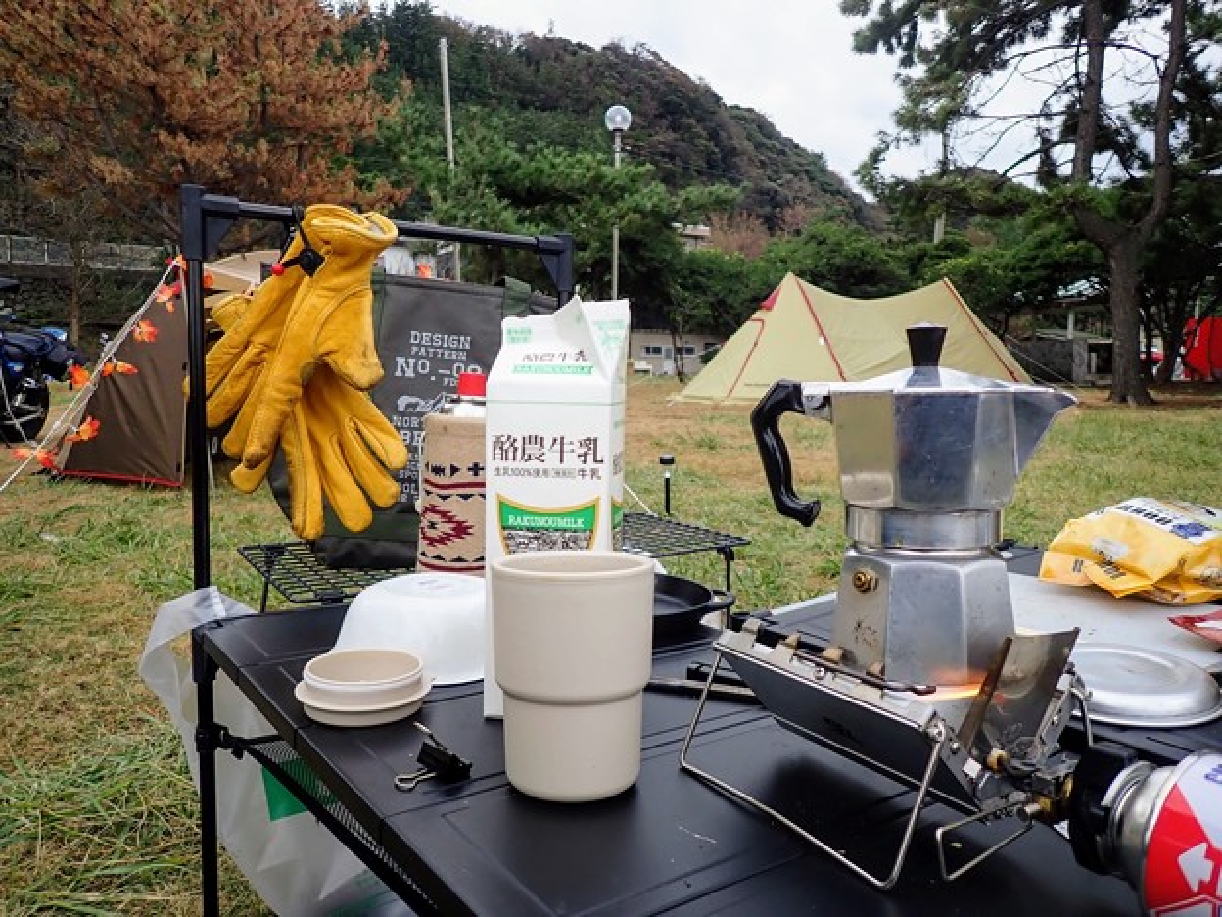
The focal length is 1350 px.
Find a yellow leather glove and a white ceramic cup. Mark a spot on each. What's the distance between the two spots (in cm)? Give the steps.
Yellow leather glove: at (322, 328), depth ≈ 94.7 cm
White ceramic cup: at (572, 669), depth ≈ 63.3 cm
Gap in the image plane ≈ 26.6 cm
Depth gap = 94.7 - 63.3 = 31.4 cm
Distance = √(gap in the image plane² + depth gap²) = √(26.6² + 31.4²) = 41.2 cm
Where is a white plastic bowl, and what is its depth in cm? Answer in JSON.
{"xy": [423, 622], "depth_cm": 80.3}
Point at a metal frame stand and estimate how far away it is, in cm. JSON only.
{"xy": [198, 249], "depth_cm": 103.4}
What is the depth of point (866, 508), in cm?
66.9
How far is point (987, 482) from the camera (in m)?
0.646
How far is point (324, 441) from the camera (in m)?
1.032
